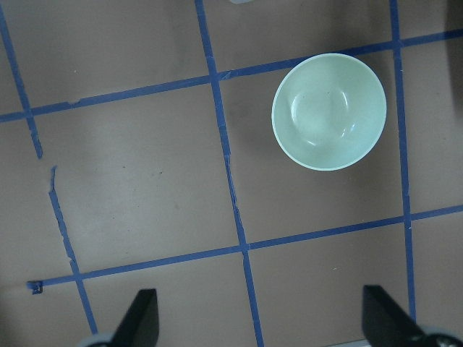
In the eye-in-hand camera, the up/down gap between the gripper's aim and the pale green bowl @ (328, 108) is 111 millimetres up.
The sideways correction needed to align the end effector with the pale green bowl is 113 millimetres right.
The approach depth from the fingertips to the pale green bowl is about 297 millimetres.
